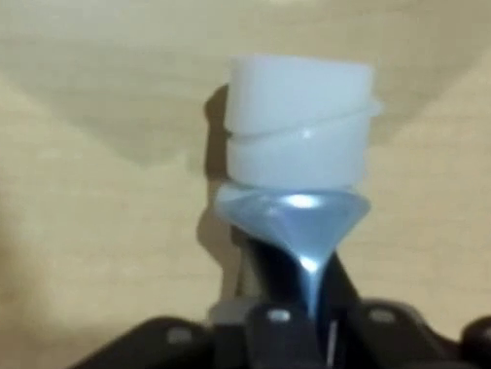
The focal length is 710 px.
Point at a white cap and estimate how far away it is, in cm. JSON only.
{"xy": [300, 109], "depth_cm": 14.7}
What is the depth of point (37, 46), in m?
0.17
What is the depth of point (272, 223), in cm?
14.9
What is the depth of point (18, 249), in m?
0.18
